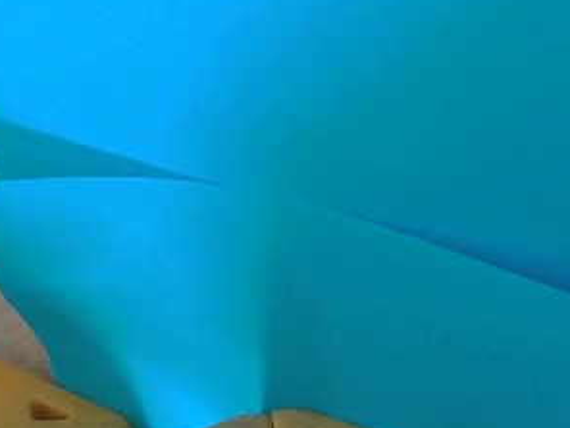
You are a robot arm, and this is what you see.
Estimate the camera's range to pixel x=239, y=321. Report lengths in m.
0.088 metres
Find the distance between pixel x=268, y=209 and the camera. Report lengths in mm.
77 millimetres
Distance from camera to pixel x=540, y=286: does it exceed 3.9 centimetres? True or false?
true
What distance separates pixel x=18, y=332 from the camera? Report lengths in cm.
12.3 centimetres
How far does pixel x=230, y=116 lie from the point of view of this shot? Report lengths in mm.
75 millimetres
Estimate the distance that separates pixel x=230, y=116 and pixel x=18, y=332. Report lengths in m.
0.067 metres
